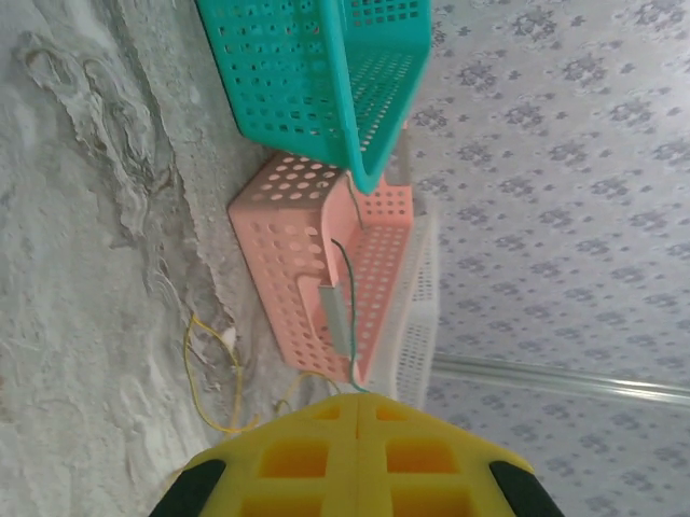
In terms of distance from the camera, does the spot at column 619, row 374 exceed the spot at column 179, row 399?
yes
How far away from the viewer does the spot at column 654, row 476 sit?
roughly 0.778m
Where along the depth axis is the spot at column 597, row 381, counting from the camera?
roughly 0.906m
